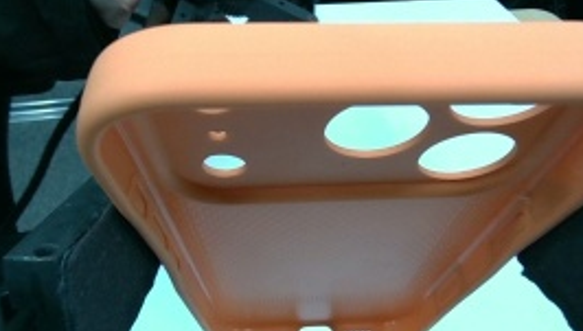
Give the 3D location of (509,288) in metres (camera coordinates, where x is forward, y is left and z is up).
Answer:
(0.323, -0.149, -0.084)

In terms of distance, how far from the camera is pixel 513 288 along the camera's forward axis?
324 millimetres

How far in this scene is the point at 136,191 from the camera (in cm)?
7.0

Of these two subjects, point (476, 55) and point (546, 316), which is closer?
point (476, 55)

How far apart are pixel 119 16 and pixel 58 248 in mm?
294

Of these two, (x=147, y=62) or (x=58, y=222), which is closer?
(x=147, y=62)

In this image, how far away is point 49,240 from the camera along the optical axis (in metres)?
0.068

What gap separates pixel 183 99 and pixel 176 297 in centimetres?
28.0

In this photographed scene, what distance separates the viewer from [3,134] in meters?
0.510

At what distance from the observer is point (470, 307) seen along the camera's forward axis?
31.1 cm

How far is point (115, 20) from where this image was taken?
1.086ft

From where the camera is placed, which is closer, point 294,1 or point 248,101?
point 248,101

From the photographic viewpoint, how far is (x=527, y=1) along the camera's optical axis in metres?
1.487

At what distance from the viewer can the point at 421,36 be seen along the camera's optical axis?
5.2cm

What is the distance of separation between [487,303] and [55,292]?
30.7cm

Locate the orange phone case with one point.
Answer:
(369, 211)

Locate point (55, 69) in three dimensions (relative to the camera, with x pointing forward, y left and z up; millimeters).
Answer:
(379, 188, 77)

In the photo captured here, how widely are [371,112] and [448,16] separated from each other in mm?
239
